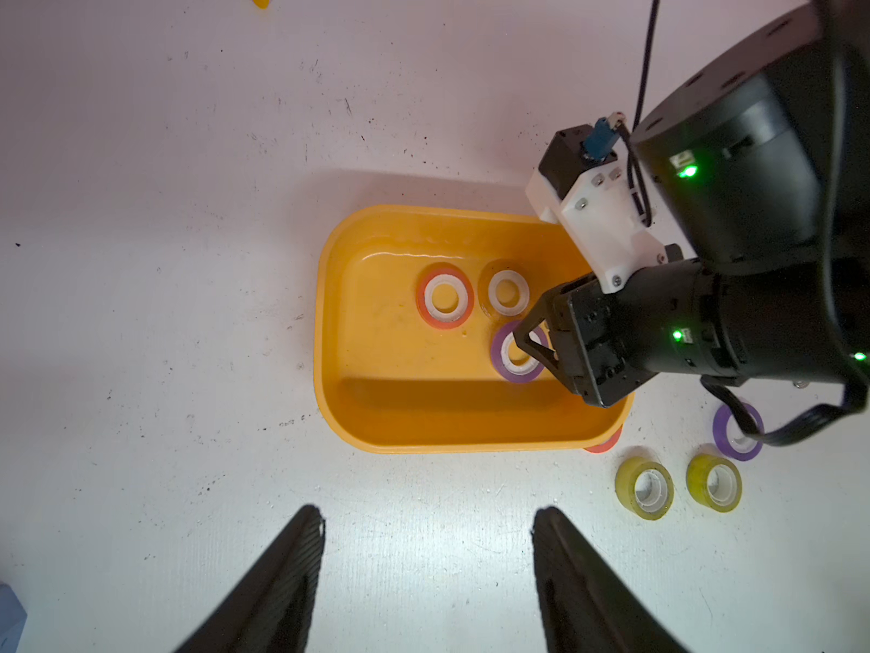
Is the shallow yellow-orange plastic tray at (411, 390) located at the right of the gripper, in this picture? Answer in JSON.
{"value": false}

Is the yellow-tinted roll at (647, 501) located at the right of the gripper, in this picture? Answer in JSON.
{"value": true}

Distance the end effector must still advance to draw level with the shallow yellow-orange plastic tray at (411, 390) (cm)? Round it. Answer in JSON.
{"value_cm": 20}

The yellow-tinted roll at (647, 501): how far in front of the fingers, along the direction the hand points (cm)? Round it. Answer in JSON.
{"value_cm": 17}

